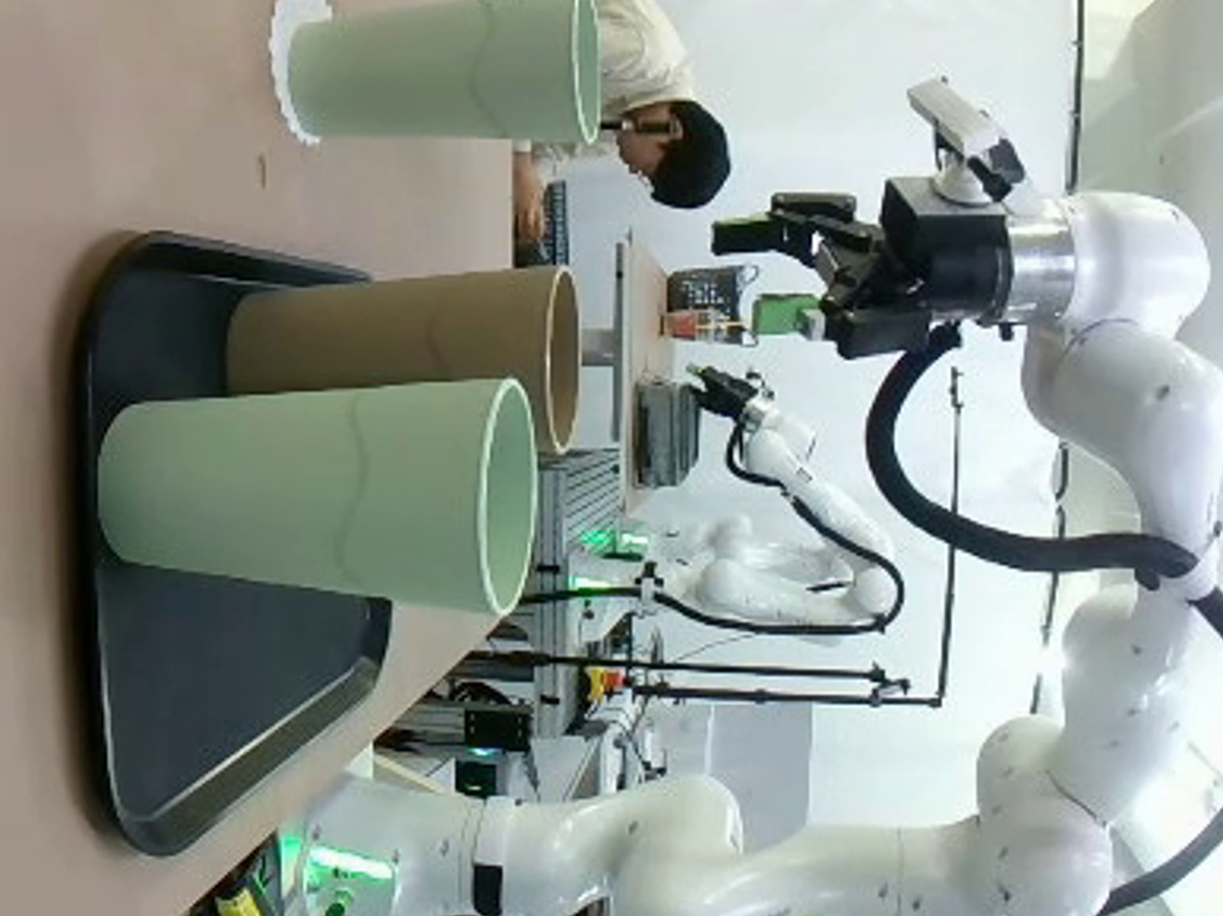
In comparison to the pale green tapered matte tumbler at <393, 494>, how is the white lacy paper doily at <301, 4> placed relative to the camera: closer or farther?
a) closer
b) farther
b

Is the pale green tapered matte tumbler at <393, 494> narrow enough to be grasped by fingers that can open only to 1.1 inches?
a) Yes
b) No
b

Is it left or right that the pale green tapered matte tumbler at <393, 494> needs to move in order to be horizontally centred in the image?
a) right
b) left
a

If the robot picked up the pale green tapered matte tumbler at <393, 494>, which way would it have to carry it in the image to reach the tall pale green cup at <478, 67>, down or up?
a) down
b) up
b

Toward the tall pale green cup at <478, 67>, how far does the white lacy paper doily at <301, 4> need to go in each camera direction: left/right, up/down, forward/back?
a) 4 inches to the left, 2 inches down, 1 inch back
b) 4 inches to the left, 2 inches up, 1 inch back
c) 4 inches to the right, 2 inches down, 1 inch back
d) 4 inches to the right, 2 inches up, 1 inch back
c

